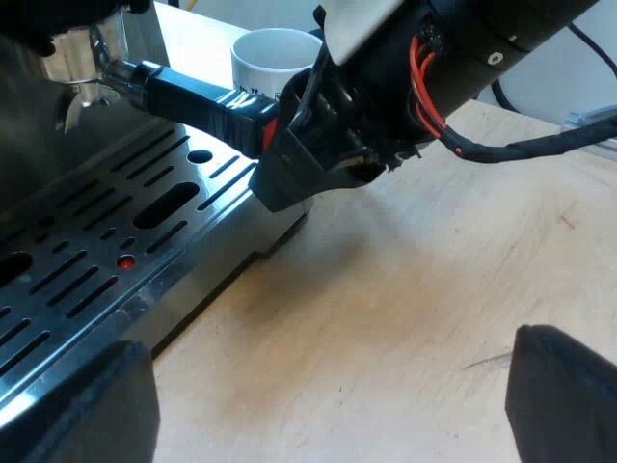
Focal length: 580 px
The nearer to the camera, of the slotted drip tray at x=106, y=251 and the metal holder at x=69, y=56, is the metal holder.
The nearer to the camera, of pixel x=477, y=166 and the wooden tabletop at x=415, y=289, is the wooden tabletop at x=415, y=289.
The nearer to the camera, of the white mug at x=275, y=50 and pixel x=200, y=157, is pixel x=200, y=157.
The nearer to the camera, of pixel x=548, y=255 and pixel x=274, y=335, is pixel x=274, y=335.
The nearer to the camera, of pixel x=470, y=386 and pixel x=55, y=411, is pixel x=55, y=411.
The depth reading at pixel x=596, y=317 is 42 cm.
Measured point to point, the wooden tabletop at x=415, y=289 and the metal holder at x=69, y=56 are 27 cm apart.
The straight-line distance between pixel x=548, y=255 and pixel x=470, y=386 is 15 cm.
